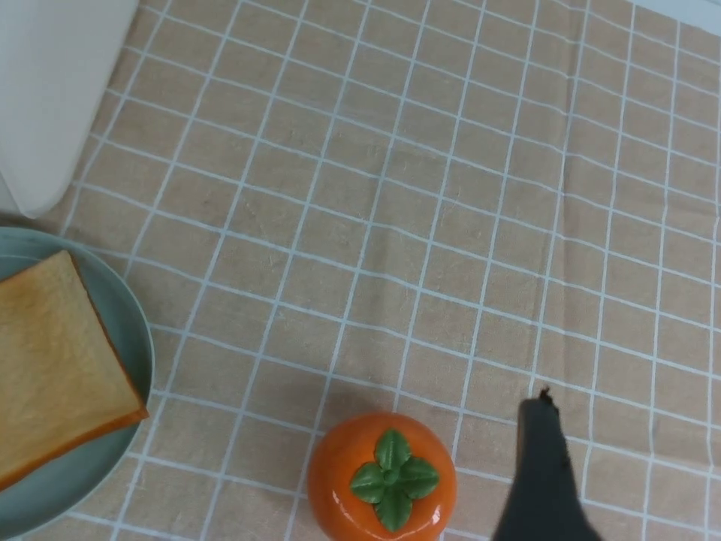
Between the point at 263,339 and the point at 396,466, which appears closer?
the point at 396,466

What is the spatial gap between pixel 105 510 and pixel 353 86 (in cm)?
35.6

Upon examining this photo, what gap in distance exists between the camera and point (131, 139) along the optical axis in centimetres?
50.6

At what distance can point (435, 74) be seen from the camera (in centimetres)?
58.0

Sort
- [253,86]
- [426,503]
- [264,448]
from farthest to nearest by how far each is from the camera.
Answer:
[253,86] > [264,448] > [426,503]

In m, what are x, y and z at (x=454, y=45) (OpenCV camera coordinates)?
(0.082, -0.197, 0.596)

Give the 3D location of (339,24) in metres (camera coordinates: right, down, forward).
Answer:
(-0.017, -0.206, 0.581)

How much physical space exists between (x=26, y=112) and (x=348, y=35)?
28.6 centimetres

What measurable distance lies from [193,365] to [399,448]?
0.483 feet

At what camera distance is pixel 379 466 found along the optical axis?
1.287ft

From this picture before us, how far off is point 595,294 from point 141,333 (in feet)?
1.099

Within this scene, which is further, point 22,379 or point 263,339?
point 263,339

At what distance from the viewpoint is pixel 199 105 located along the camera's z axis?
1.728ft

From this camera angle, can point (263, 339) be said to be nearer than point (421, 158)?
Yes

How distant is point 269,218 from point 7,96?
0.624 feet

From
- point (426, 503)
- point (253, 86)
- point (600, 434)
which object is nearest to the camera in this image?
point (426, 503)

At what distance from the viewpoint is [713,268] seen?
558mm

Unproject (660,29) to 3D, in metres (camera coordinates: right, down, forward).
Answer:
(0.292, -0.235, 0.650)

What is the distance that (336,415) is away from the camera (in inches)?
17.93

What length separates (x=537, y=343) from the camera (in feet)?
1.647

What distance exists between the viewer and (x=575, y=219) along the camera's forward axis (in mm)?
551

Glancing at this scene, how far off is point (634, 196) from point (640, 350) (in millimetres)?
138

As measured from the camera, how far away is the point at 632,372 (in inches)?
19.96
